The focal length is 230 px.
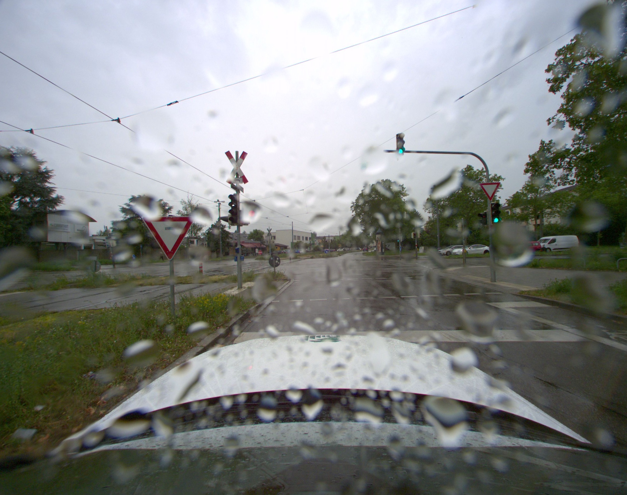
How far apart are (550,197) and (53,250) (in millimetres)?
81410

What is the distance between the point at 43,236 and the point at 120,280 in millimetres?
44163

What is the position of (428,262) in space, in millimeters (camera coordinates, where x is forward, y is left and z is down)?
(19601, -9218, 1364)

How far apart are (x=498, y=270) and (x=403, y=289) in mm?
7817

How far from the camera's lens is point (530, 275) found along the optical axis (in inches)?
397

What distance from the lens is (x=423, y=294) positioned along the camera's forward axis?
7.44 m

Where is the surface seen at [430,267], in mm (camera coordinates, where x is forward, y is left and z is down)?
(16078, -7705, 1435)

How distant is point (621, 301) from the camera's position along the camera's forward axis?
5.08 metres

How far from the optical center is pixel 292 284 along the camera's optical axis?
967 cm

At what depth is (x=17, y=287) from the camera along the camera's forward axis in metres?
10.9

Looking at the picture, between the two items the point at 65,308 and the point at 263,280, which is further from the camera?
the point at 263,280

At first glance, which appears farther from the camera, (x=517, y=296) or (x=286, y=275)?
(x=286, y=275)

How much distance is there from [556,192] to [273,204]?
154 feet

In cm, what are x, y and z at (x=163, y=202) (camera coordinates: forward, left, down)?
(6803, 4467, -1252)

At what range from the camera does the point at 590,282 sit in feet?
25.1

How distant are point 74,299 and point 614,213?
246 feet

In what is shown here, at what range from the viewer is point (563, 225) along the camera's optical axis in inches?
2099

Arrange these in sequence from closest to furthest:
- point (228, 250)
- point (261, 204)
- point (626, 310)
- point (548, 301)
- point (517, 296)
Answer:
point (626, 310), point (548, 301), point (517, 296), point (261, 204), point (228, 250)

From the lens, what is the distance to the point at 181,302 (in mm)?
6382

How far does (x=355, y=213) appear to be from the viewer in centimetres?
5495

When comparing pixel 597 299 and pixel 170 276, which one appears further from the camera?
pixel 170 276

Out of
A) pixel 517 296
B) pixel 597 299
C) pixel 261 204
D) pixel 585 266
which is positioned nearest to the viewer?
pixel 597 299

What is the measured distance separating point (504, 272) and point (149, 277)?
1882 centimetres
